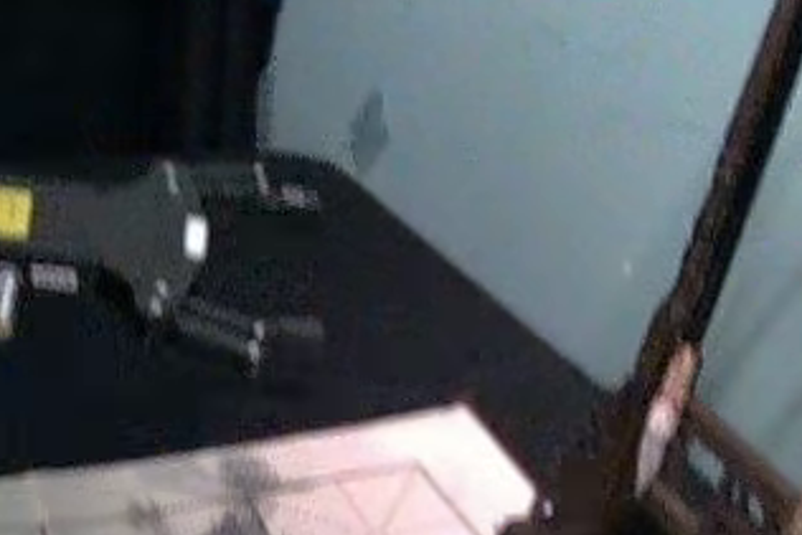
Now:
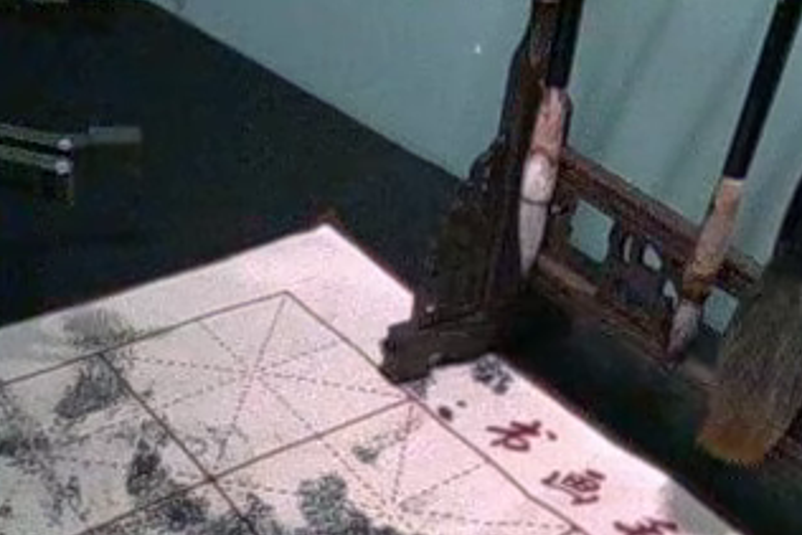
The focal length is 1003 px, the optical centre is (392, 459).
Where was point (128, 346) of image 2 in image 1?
[271, 493]
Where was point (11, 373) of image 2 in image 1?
[168, 503]
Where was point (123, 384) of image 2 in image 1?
[262, 529]
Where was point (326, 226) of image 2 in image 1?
[461, 407]
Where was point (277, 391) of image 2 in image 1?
out of view
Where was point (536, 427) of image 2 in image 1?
out of view
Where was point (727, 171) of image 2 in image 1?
out of view
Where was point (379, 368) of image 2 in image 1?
out of view
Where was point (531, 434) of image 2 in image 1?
out of view
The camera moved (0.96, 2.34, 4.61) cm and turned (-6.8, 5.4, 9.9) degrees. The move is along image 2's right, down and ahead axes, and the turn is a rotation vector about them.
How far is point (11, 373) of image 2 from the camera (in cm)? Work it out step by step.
In image 1: (168, 503)
Lens distortion: small
With the camera's turn undone = (168, 503) rotated by (6.8, -5.4, -9.9) degrees = (68, 431)
Parallax in y = 431 - 373 = 58 px
Pixels from centre = 431 - 459 = -28 px
Depth = (focal length * move down - pixels from centre * move ahead) / parallax = (1003 * 2.34 - (-28) * 4.61) / 58 = (2347.02 - (-129.08)) / 58 = 2476.1 / 58 = 42.7 cm
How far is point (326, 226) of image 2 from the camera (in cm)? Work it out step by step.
In image 1: (461, 407)
Lens distortion: small
With the camera's turn undone = (461, 407) rotated by (6.8, -5.4, -9.9) degrees = (347, 284)
Parallax in y = 284 - 226 = 58 px
Pixels from centre = 284 - 459 = -175 px
Depth = (focal length * move down - pixels from centre * move ahead) / parallax = (1003 * 2.34 - (-175) * 4.61) / 58 = (2347.02 - (-806.75)) / 58 = 3153.77 / 58 = 54.4 cm
